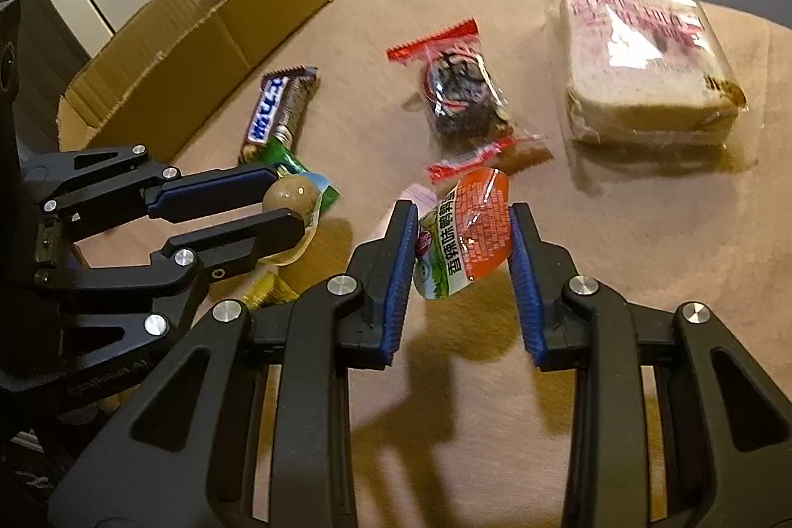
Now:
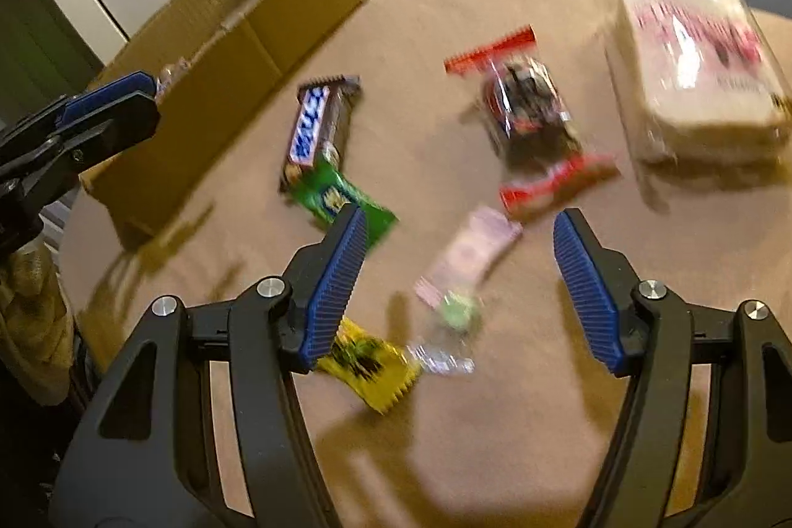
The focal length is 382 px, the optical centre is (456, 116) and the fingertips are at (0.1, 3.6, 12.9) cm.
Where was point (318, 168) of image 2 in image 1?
[270, 148]
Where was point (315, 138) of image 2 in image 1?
[271, 121]
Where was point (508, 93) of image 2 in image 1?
[441, 78]
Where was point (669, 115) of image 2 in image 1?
[595, 97]
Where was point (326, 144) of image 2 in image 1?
[280, 127]
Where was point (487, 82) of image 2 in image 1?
[423, 68]
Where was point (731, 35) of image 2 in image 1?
[671, 23]
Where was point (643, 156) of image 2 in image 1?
[571, 138]
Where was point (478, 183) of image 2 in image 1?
[413, 162]
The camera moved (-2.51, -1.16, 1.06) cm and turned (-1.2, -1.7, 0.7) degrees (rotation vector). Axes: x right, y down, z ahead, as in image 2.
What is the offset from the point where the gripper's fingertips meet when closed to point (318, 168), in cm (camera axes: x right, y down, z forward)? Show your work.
Match in image 1: (270, 148)
Lens distortion: too large to triangulate
Depth by eye ≈ 17.5 cm
Right of the camera ≈ -6.7 cm
Down from the camera ≈ 2.5 cm
Offset = (right, down, depth) - fingertips = (-6.7, 2.5, 17.5) - (0.1, 3.6, 12.9) = (-6.8, -1.1, 4.6) cm
Between the fingers? no
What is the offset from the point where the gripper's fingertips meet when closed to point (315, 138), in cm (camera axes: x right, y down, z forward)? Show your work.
Match in image 1: (271, 121)
Lens distortion: too large to triangulate
Depth by eye ≈ 18.6 cm
Right of the camera ≈ -7.2 cm
Down from the camera ≈ 1.1 cm
Offset = (right, down, depth) - fingertips = (-7.2, 1.1, 18.6) - (0.1, 3.6, 12.9) = (-7.3, -2.5, 5.7) cm
Between the fingers? no
